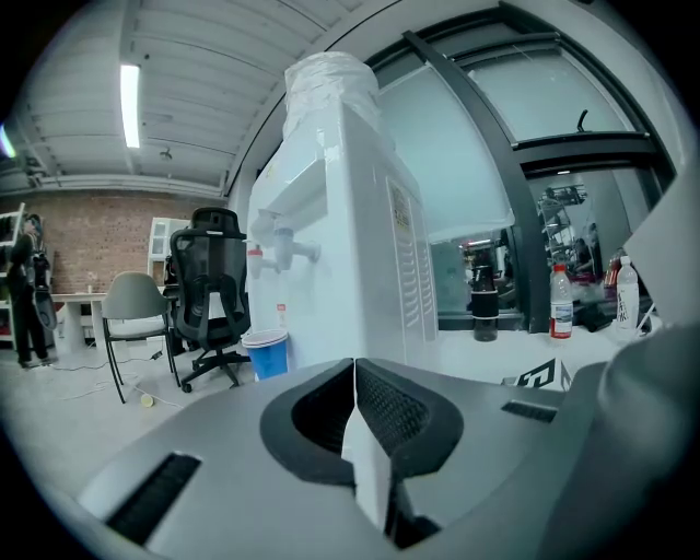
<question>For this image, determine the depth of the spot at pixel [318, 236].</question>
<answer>I'd estimate 20.5 centimeters.</answer>
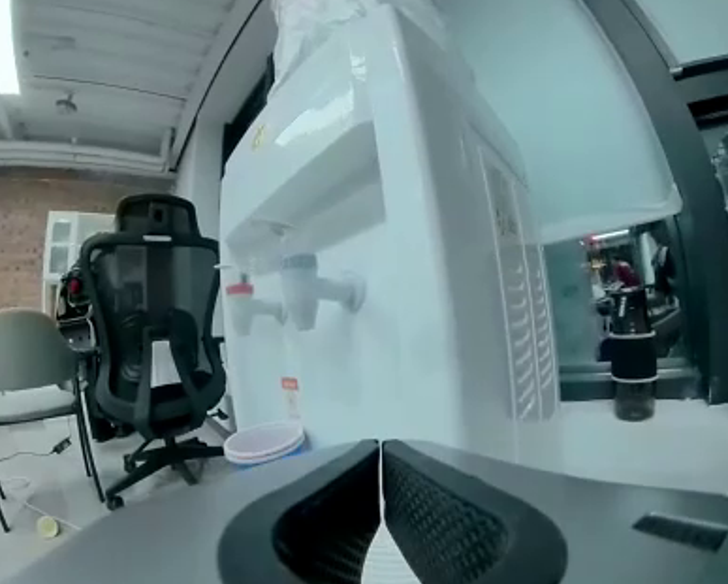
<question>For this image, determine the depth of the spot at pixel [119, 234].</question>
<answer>I'd estimate 76.3 centimeters.</answer>
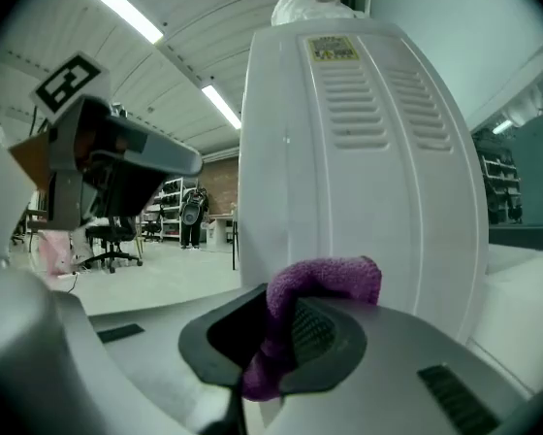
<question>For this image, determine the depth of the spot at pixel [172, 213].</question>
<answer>I'd estimate 393.1 centimeters.</answer>
